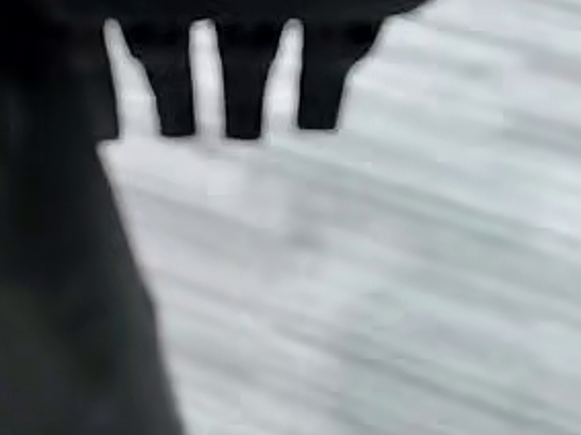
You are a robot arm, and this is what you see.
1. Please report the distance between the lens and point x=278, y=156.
From the viewpoint of this photo, point x=278, y=156 is 63.6 centimeters away.
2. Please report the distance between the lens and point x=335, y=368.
From the viewpoint of this photo, point x=335, y=368 is 60.1 centimeters away.
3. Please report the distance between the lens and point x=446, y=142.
From the viewpoint of this photo, point x=446, y=142 is 62.5 centimeters away.
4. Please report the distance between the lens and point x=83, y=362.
From the viewpoint of this photo, point x=83, y=362 is 6.5 centimeters away.
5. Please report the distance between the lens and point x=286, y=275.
From the viewpoint of this photo, point x=286, y=275 is 61.8 centimeters away.
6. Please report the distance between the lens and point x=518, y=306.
From the viewpoint of this photo, point x=518, y=306 is 59.8 centimeters away.
